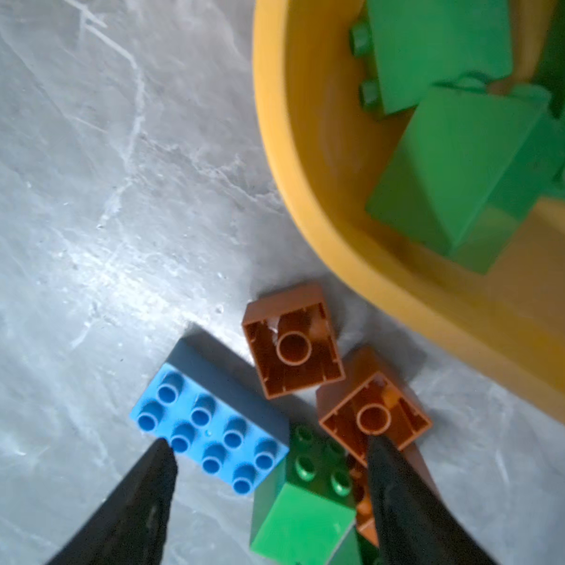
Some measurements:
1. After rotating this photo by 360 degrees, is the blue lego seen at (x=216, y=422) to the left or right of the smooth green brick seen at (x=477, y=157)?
left
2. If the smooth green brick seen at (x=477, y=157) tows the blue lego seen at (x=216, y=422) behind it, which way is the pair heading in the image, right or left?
right
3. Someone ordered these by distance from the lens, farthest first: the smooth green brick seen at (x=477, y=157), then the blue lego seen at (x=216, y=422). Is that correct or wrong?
wrong
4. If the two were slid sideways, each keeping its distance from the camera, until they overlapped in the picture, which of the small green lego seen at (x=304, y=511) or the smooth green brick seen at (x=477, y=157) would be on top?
the smooth green brick
